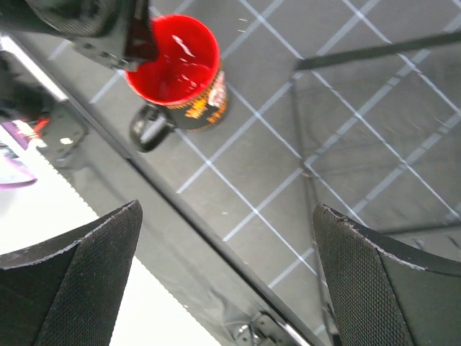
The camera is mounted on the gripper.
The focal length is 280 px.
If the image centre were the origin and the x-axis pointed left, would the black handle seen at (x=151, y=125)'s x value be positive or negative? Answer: positive
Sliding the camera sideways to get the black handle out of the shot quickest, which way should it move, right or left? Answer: right
